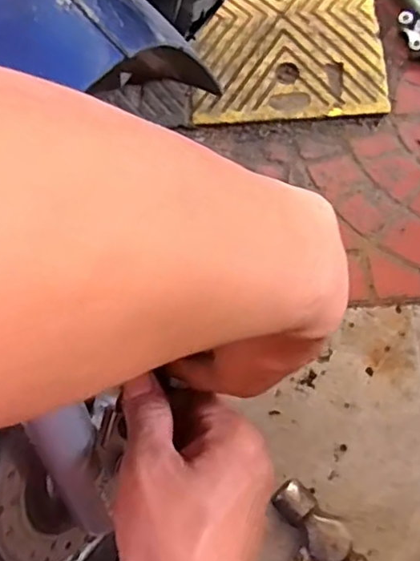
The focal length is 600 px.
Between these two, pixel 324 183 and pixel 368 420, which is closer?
pixel 368 420

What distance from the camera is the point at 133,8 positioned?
0.815ft

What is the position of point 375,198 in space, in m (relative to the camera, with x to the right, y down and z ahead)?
(0.193, -0.096, 0.697)

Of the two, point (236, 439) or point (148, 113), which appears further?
point (148, 113)

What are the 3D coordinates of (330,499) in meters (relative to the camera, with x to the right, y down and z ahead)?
(0.118, 0.215, 0.589)

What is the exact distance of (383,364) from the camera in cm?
62.5

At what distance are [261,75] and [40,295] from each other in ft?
2.305

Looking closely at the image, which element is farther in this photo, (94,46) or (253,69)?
(253,69)

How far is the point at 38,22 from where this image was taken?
191 millimetres

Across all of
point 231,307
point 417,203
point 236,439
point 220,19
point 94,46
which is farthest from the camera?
point 220,19

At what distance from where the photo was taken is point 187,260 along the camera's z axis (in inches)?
5.80

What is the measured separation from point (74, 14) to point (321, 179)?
529mm

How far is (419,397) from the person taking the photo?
2.028 feet

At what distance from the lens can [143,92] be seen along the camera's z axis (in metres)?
0.754

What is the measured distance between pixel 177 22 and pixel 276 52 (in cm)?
43.6

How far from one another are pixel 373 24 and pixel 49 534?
0.695 m

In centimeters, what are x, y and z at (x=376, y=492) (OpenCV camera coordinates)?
(16.3, 20.8, 59.2)

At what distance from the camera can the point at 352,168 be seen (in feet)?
2.353

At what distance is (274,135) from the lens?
2.422 feet

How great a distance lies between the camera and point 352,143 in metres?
0.736

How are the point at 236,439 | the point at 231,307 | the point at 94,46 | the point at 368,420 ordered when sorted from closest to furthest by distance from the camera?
the point at 231,307, the point at 94,46, the point at 236,439, the point at 368,420

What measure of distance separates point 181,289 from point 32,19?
10.8 centimetres

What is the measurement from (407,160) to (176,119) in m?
0.286
